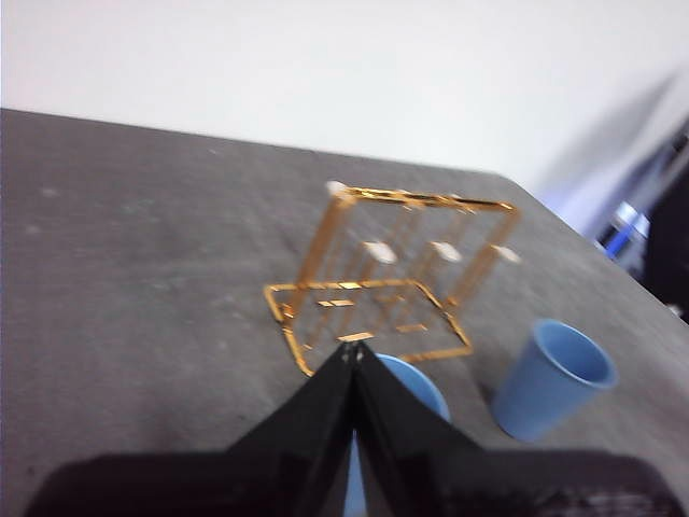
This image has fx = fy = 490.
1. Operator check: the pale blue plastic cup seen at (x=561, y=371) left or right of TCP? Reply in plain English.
The pale blue plastic cup seen at (x=561, y=371) lies to the gripper's right.
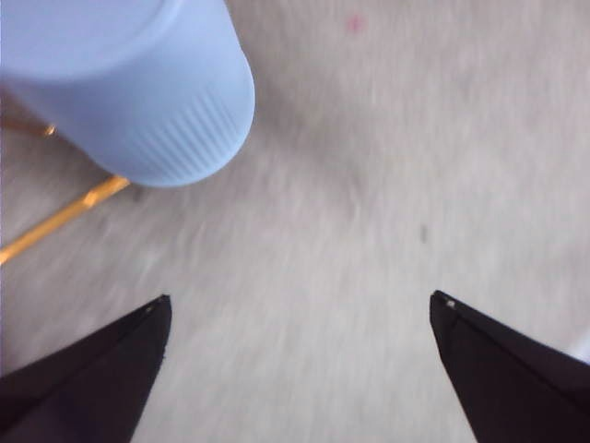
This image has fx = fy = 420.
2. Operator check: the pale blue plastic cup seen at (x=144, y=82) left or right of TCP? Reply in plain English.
The pale blue plastic cup seen at (x=144, y=82) lies to the gripper's left.
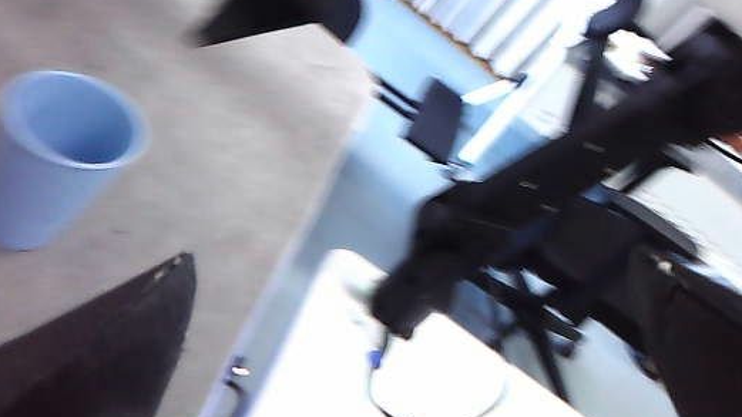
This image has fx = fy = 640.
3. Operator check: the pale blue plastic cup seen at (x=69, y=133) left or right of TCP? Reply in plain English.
The pale blue plastic cup seen at (x=69, y=133) lies to the gripper's left.
